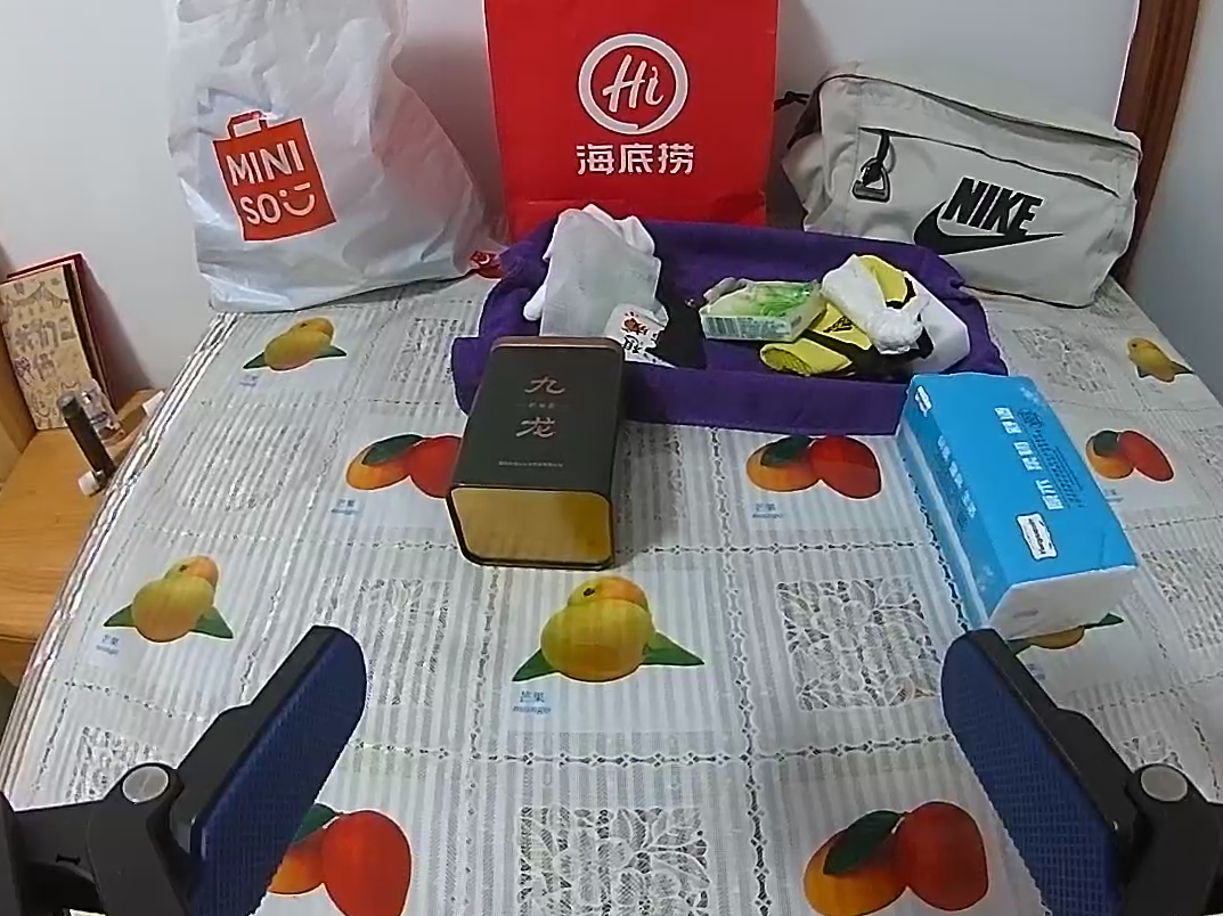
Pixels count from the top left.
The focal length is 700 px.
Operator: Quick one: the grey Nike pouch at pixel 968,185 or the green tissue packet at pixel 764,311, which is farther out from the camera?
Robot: grey Nike pouch
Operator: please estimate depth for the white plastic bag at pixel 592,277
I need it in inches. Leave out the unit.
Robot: 18.8
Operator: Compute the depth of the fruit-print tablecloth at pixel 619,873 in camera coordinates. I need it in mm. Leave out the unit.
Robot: 245
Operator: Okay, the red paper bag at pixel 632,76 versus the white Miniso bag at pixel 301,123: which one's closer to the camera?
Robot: white Miniso bag
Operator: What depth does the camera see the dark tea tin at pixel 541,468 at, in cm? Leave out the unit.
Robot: 32.8
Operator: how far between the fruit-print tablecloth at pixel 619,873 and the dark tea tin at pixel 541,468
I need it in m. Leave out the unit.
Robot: 0.186
